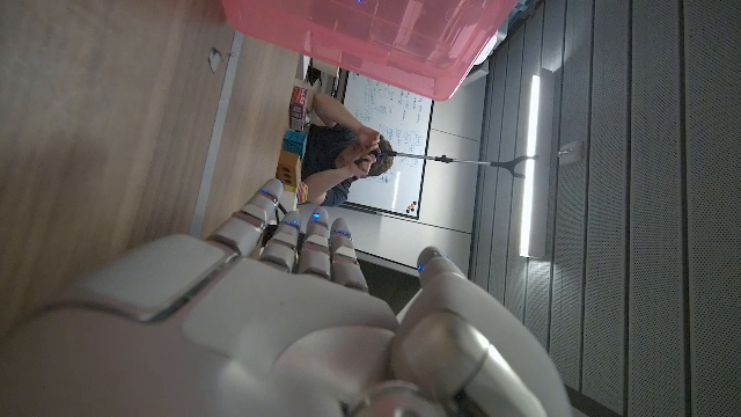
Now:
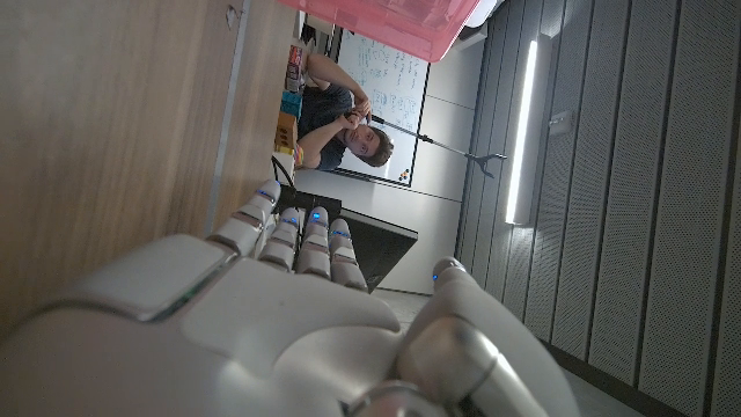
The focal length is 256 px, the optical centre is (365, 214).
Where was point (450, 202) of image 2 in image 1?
[460, 233]
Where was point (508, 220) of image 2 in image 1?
[523, 253]
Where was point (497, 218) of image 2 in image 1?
[510, 250]
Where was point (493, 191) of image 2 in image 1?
[505, 222]
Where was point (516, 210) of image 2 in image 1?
[531, 242]
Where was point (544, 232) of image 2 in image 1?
[563, 267]
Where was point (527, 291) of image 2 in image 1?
[549, 331]
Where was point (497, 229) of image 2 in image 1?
[511, 263]
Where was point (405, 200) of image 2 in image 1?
[414, 234]
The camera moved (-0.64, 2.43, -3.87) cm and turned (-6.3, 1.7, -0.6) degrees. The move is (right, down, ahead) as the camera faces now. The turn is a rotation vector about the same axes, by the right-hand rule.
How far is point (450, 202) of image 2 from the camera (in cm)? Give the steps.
In image 1: (460, 233)
Lens distortion: small
Corrected for the turn = (460, 233) rotated by (6.3, -1.7, 0.6) degrees = (451, 206)
Parallax in y = 206 - 202 = 4 px, too small to triangulate
Depth ~ 249.4 cm
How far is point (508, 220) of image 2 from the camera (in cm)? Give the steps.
In image 1: (523, 253)
Lens distortion: small
Corrected for the turn = (523, 253) rotated by (6.3, -1.7, 0.6) degrees = (511, 226)
Parallax in y = 226 - 220 = 6 px, too small to triangulate
Depth ~ 179.6 cm
